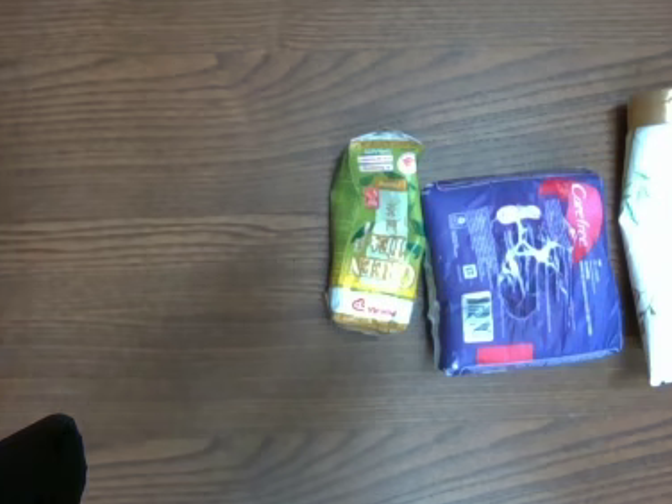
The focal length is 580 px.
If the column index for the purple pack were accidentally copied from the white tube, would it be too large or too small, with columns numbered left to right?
too large
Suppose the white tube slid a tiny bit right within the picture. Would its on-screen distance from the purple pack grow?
yes
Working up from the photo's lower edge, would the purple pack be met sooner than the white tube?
yes
